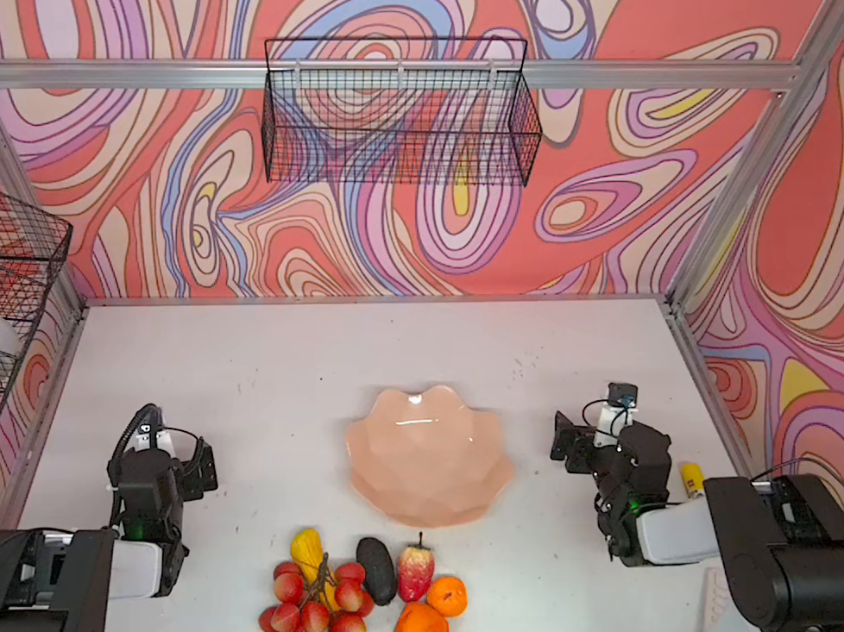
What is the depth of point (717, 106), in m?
0.994
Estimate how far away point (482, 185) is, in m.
1.109
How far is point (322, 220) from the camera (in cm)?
115.2
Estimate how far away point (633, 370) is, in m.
1.132
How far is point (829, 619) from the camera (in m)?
0.481
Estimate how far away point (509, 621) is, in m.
0.859
